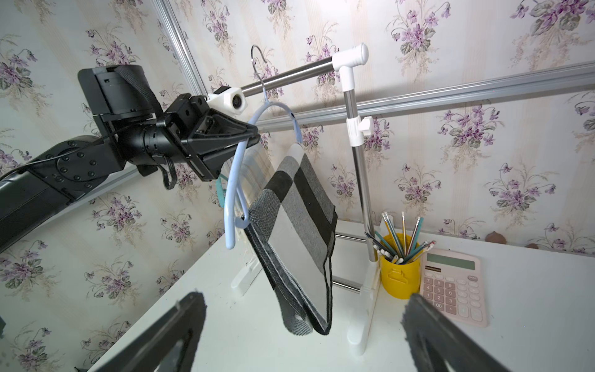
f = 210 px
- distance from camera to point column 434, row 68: 48.1 cm.
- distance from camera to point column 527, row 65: 40.7 cm.
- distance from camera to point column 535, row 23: 37.9 cm.
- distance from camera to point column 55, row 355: 56.1 cm.
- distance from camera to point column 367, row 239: 50.9 cm.
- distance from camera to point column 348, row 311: 50.9 cm.
